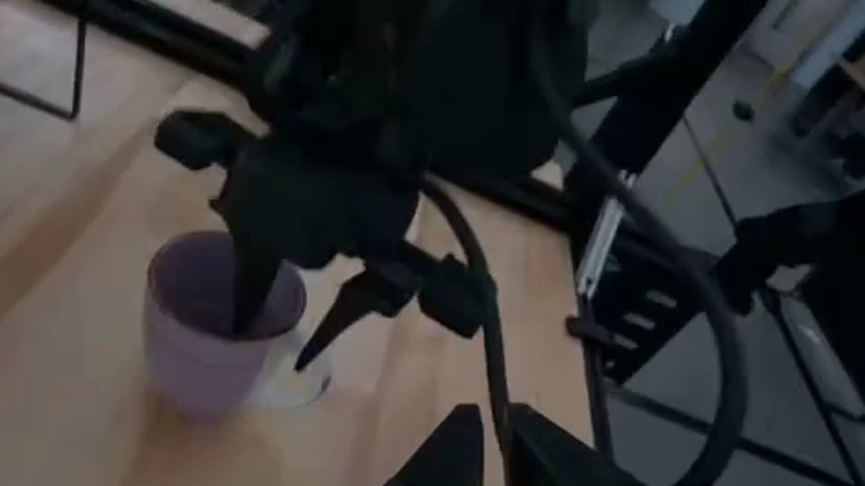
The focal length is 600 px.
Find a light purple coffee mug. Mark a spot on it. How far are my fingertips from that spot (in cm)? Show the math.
Where the fingertips would meet: at (499, 436), depth ~ 11.0 cm
Light purple coffee mug: at (204, 361), depth ~ 32.4 cm
Forward = object depth - fingertip depth = 32.4 - 11.0 = 21.4 cm
Right of the fingertips ~ -14.0 cm
Down from the fingertips ~ -0.3 cm
Straight-line distance = sqrt(forward**2 + right**2 + down**2) = sqrt(21.4**2 + (-14.0)**2 + (-0.3)**2) = 25.6 cm
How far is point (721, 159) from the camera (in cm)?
406.7
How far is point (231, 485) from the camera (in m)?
0.369
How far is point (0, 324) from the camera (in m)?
0.373
